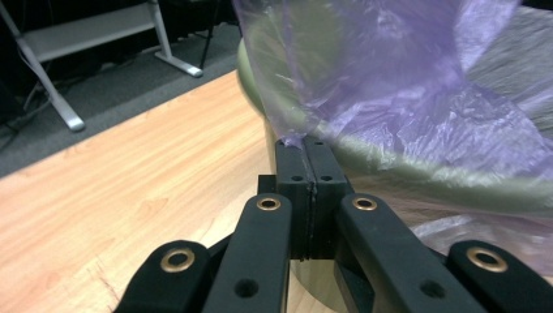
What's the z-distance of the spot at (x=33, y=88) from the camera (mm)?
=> Approximately 1571 mm.
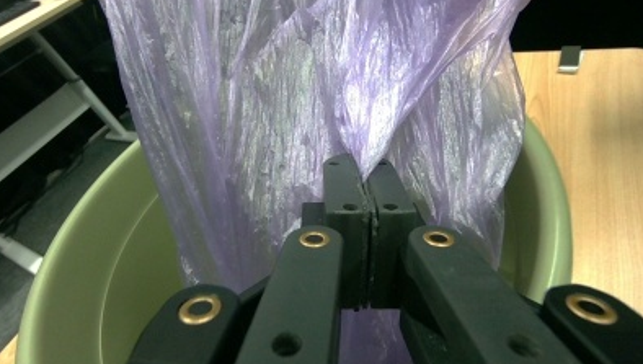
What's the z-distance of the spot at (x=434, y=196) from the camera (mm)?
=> Approximately 114 mm.
